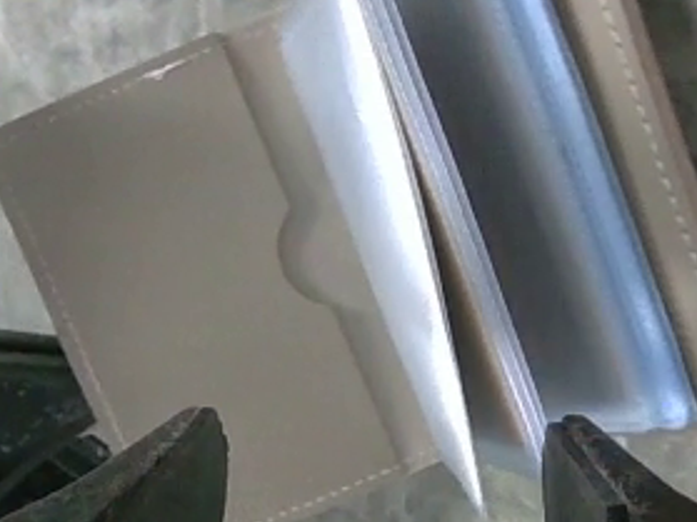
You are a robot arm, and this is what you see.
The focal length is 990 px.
The z-distance from the camera to point (96, 393) is 215 millimetres.
The estimated depth of point (76, 201) from the camera is 215 millimetres.
Straight-line distance, point (623, 151) to point (658, 418): 42 millimetres.
In the depth comparison of point (658, 418) and point (6, 23), the closer one is point (658, 418).
